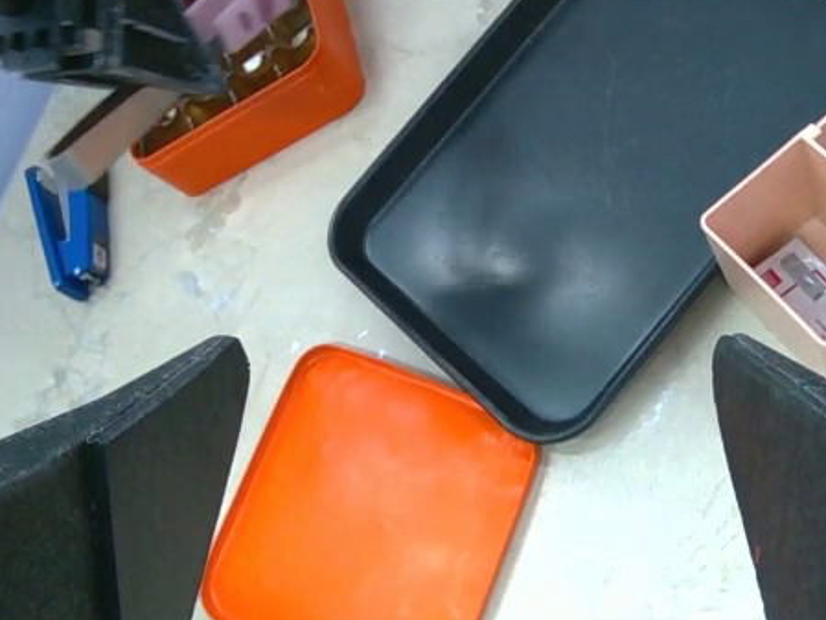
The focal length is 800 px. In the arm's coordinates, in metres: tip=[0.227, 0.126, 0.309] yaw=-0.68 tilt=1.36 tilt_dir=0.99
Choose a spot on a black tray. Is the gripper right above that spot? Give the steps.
Black tray: pixel (517, 238)
Going straight down, the gripper lands at: (732, 534)
Gap right in the picture: about -0.111 m
Gap up in the picture: about 0.188 m
Picture right, in the arm's axes = (cos(yaw), sin(yaw)) = (cos(-0.68), sin(-0.68)) = (0.778, -0.629)
Picture up, in the arm's axes = (-sin(yaw), cos(yaw)) = (0.629, 0.778)
Move = gap right * picture right + gap up * picture up = -0.111 * (0.778, -0.629) + 0.188 * (0.629, 0.778) = (0.032, 0.216) m
Goal = tip + move = (0.227, 0.126) + (0.032, 0.216) = (0.259, 0.342) m
Length of the move = sqrt(0.032^2 + 0.216^2) = 0.218 m
Lined up (within 0.02 m)? 0.218 >= 0.02, so no
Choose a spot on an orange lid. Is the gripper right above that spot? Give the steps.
Orange lid: pixel (365, 532)
Going straight down, the gripper lands at: (732, 534)
Gap right in the picture: about -0.215 m
Gap up in the picture: about 0.011 m
Picture right, in the arm's axes = (cos(yaw), sin(yaw)) = (cos(-0.68), sin(-0.68)) = (0.778, -0.629)
Picture up, in the arm's axes = (-sin(yaw), cos(yaw)) = (0.629, 0.778)
Move = gap right * picture right + gap up * picture up = -0.215 * (0.778, -0.629) + 0.011 * (0.629, 0.778) = (-0.160, 0.144) m
Goal = tip + move = (0.227, 0.126) + (-0.160, 0.144) = (0.067, 0.270) m
Length of the move = sqrt((-0.160)^2 + 0.144^2) = 0.215 m
Lined up (within 0.02 m)? 0.215 >= 0.02, so no
